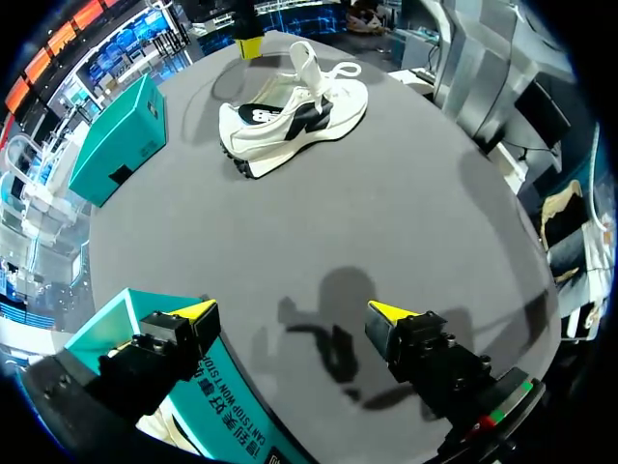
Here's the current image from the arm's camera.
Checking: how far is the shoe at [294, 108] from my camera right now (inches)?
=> 9.7 inches
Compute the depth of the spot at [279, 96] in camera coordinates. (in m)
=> 0.283 metres
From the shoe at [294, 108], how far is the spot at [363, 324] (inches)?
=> 11.9 inches
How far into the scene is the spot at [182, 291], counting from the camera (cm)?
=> 27.3 centimetres
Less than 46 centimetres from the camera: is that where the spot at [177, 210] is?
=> yes
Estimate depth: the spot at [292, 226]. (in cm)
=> 28.7 centimetres
